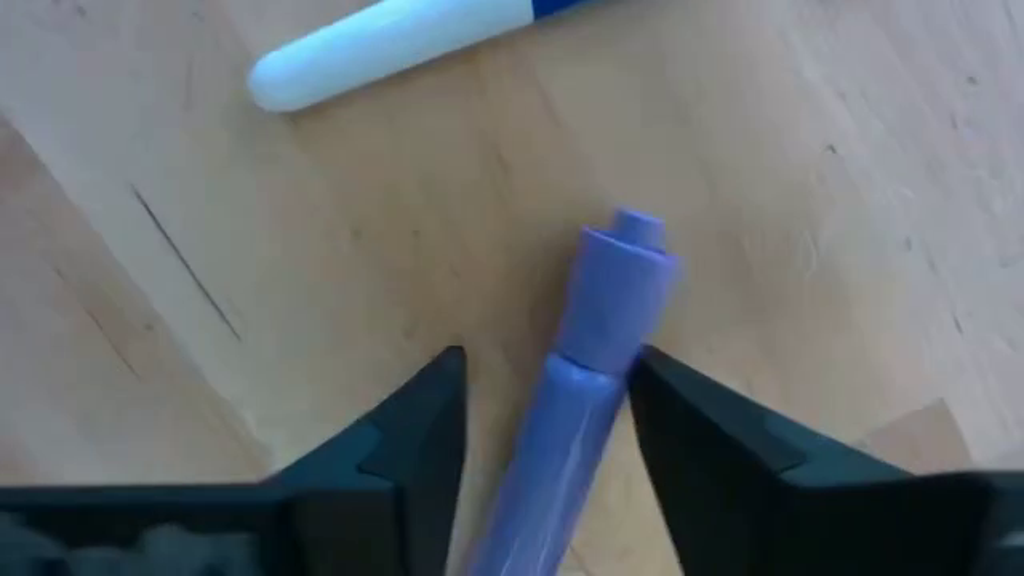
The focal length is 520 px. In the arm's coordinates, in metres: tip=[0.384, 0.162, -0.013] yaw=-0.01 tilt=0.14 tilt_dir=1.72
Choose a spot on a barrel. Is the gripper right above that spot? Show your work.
Barrel: at (578, 399)
Where the gripper would land: (559, 373)
Gap right in the picture: about 0.002 m
Gap up in the picture: about 0.003 m
Picture right, in the arm's axes = (cos(yaw), sin(yaw)) = (cos(-0.01), sin(-0.01)) = (1.000, -0.010)
Picture up, in the arm's axes = (-sin(yaw), cos(yaw)) = (0.010, 1.000)
Move = gap right * picture right + gap up * picture up = 0.002 * (1.000, -0.010) + 0.003 * (0.010, 1.000) = (0.002, 0.003) m
Goal = tip + move = (0.384, 0.162) + (0.002, 0.003) = (0.386, 0.165) m
Distance to move = sqrt(0.002^2 + 0.003^2) = 0.004 m
Lined up (within 0.02 m)? 0.004 < 0.02, so yes
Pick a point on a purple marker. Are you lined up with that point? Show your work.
Purple marker: at (600, 312)
Where the gripper would land: (559, 373)
Gap right in the picture: about 0.005 m
Gap up in the picture: about 0.018 m
Picture right, in the arm's axes = (cos(yaw), sin(yaw)) = (cos(-0.01), sin(-0.01)) = (1.000, -0.010)
Picture up, in the arm's axes = (-sin(yaw), cos(yaw)) = (0.010, 1.000)
Move = gap right * picture right + gap up * picture up = 0.005 * (1.000, -0.010) + 0.018 * (0.010, 1.000) = (0.005, 0.018) m
Goal = tip + move = (0.384, 0.162) + (0.005, 0.018) = (0.389, 0.180) m
Distance to move = sqrt(0.005^2 + 0.018^2) = 0.019 m
Lined up (within 0.02 m)? 0.019 < 0.02, so yes
